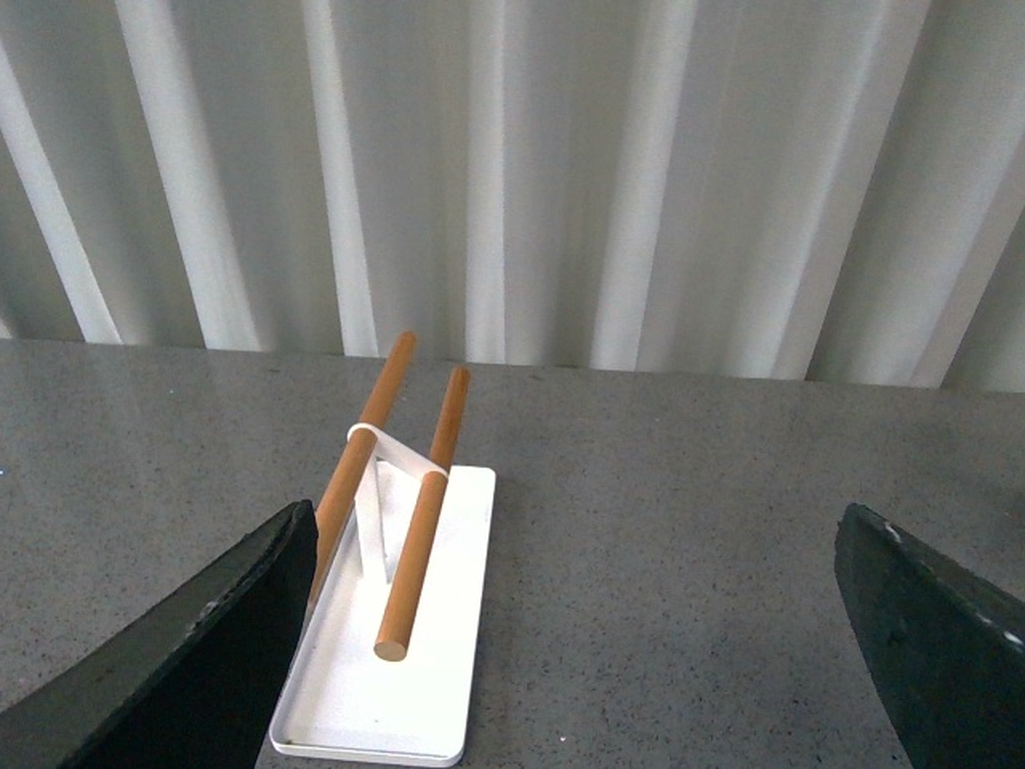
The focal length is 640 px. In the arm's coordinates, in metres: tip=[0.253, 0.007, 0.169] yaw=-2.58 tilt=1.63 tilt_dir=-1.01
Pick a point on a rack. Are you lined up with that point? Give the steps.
Rack: pixel (394, 640)
Where the gripper would land if it went straight down: below the image
Offset right in the image ≈ -0.055 m
Offset up in the image ≈ 0.119 m
Image right, in the arm's axes = (cos(yaw), sin(yaw)) = (cos(-2.58), sin(-2.58)) = (-0.846, -0.533)
Image up, in the arm's axes = (-sin(yaw), cos(yaw)) = (0.533, -0.846)
Move = offset right · image right + offset up · image up = -0.055 · (-0.846, -0.533) + 0.119 · (0.533, -0.846) = (0.110, -0.071) m
New position = tip + move = (0.253, 0.007) + (0.110, -0.071) = (0.363, -0.064) m
Length of the move = √(0.110² + (-0.071)²) = 0.131 m
Lined up (within 0.02 m)? 0.131 ≥ 0.02, so no
